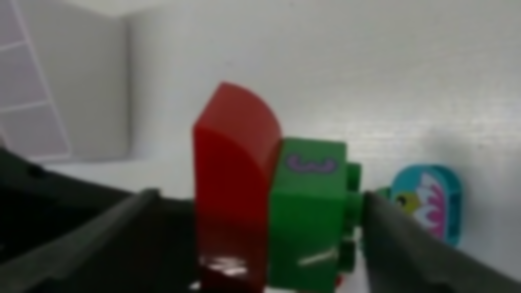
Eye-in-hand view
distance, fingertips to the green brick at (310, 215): 23 mm.
